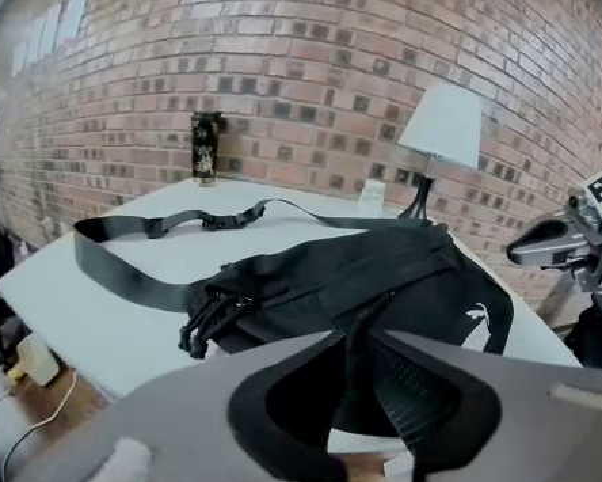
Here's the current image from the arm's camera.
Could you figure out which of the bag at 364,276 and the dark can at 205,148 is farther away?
The farther one is the dark can.

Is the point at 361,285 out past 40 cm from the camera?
no

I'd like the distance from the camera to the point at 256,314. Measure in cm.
The point at 256,314 sits about 17.7 cm away.

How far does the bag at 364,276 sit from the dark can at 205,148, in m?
About 0.569 m.

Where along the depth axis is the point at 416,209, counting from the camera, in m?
0.496 m, roughly.

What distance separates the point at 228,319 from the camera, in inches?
Roughly 6.5 in.

